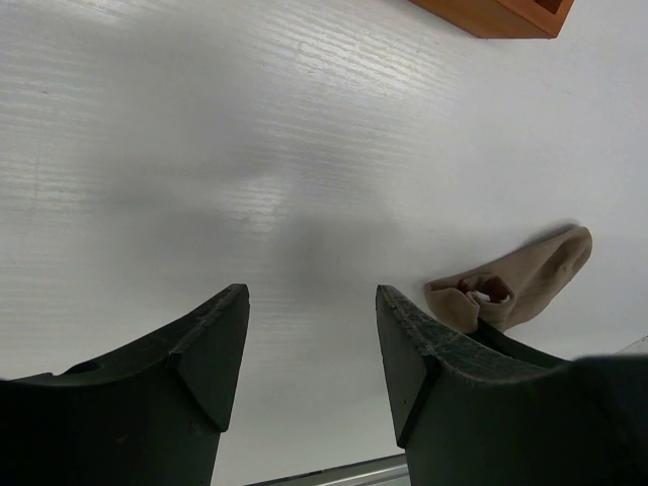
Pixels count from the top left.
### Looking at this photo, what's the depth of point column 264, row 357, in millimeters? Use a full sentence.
Along the camera's viewing axis, point column 264, row 357 is 245 mm out.

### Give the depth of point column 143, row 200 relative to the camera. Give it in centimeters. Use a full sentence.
From the lens, point column 143, row 200 is about 17.9 cm away.

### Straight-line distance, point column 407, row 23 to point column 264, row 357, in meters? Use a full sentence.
In the real scene, point column 407, row 23 and point column 264, row 357 are separated by 0.200 m, point to point.

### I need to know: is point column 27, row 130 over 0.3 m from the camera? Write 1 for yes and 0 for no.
0

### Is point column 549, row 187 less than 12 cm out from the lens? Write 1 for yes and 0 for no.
0

